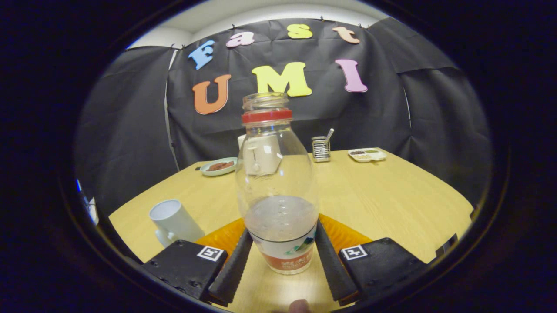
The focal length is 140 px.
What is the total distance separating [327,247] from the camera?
8.2cm

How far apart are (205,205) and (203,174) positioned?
1.089 feet

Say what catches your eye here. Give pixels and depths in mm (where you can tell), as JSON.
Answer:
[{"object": "clear bottle", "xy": [278, 182]}, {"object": "wooden table", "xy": [391, 204], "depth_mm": 248}, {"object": "orange coaster", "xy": [221, 237], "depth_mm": 96}, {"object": "white dish", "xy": [367, 154], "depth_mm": 517}, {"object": "green plate", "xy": [219, 166]}, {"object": "white cup", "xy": [172, 219]}]

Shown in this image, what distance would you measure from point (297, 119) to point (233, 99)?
1.479ft

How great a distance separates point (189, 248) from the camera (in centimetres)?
6.3

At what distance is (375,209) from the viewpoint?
0.253 meters

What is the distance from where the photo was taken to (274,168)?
0.089 meters

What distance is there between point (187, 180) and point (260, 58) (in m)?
0.973

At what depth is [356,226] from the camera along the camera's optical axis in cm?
22.6

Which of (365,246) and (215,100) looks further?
(215,100)

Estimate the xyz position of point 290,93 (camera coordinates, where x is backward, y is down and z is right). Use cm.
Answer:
(-75.1, -46.2, 4.5)

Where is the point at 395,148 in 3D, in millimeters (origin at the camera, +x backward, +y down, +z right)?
(-716, -99, 740)

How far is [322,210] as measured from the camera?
0.299 metres

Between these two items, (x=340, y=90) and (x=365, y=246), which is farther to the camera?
(x=340, y=90)

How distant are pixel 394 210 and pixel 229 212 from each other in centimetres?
39.5

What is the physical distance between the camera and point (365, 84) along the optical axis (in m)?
0.647

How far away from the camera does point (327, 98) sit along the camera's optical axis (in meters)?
0.718

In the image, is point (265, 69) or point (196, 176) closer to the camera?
point (196, 176)
